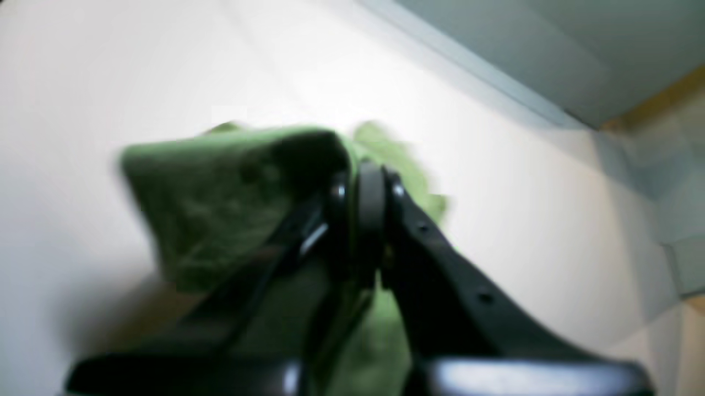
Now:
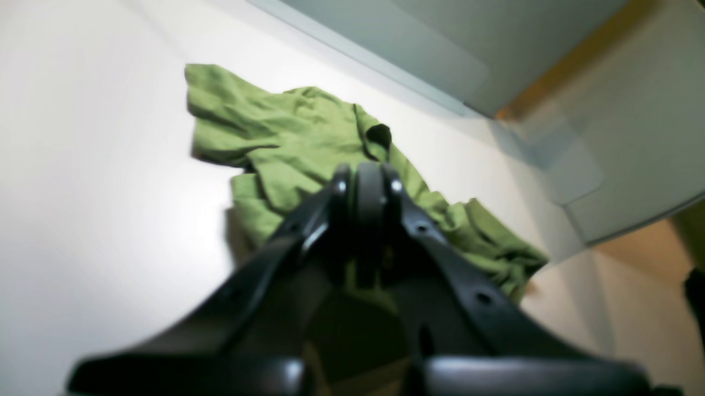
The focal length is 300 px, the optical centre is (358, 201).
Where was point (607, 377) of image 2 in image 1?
on the gripper
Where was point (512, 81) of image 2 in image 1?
[633, 88]
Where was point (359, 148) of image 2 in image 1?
hidden
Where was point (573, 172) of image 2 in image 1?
[690, 209]
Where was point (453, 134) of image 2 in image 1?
[546, 147]
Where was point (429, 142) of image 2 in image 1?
[516, 156]
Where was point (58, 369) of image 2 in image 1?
out of view
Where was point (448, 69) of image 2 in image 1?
[553, 65]
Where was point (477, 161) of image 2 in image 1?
[571, 183]
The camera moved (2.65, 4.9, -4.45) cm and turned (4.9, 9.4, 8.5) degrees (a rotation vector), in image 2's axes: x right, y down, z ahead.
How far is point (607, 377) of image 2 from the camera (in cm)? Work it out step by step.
Match in image 1: it moves with the camera, so can't triangulate
Depth by eye ≈ 3.9 cm
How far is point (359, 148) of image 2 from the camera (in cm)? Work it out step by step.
Match in image 1: hidden, so can't triangulate
Depth by eye ≈ 42.9 cm
